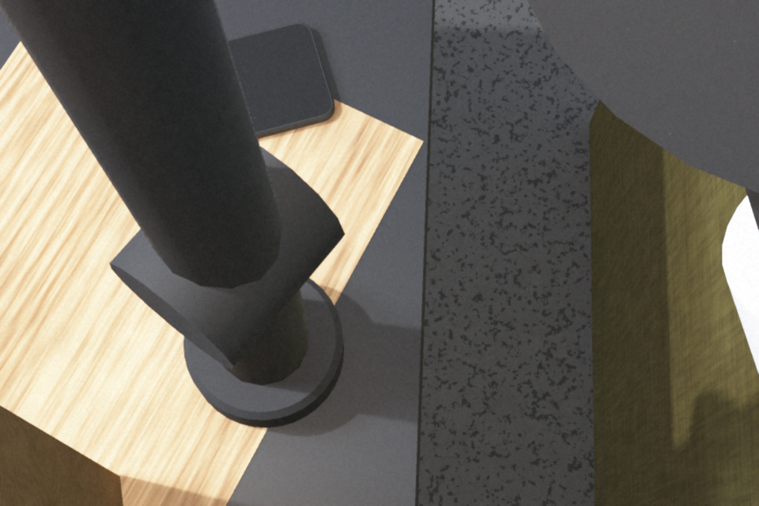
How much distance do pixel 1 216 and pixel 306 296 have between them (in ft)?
0.69

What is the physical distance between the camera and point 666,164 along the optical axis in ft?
3.47

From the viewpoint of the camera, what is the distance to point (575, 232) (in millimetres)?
1443

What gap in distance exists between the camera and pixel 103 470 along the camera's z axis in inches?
24.91

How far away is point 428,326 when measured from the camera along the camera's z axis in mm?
1404

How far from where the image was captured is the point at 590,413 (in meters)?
1.37

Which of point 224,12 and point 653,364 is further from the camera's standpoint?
point 653,364

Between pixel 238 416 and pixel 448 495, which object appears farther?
pixel 448 495

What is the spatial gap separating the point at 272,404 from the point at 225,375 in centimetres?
3.2

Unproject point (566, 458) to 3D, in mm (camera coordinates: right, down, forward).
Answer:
(223, 244, 1354)

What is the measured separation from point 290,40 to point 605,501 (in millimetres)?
735

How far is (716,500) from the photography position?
2.803 feet

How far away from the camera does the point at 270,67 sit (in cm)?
75.3

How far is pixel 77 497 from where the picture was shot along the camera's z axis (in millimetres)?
564

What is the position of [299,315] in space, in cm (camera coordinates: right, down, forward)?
(-4.2, 3.3, 59.1)

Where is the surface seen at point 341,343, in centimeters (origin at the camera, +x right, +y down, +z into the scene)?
(-2.3, 5.3, 67.0)

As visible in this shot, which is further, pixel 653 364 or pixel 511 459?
pixel 511 459

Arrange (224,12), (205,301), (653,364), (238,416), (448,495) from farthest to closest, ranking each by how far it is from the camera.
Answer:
(448,495) → (653,364) → (224,12) → (238,416) → (205,301)

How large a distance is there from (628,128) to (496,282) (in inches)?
11.05

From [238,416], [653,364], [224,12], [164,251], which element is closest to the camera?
[164,251]

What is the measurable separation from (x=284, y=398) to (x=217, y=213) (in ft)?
0.88

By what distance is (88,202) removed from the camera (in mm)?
731

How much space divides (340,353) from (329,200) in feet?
0.37
